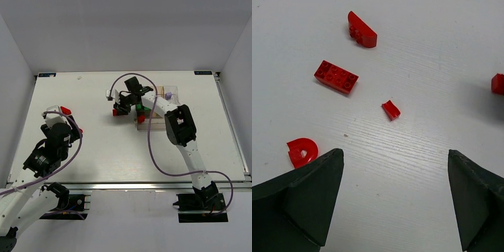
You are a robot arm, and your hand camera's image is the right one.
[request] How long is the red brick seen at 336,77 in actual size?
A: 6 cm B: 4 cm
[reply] A
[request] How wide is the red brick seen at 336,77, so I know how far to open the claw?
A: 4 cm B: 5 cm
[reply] A
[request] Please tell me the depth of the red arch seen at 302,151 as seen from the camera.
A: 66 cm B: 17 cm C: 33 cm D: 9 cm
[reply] C
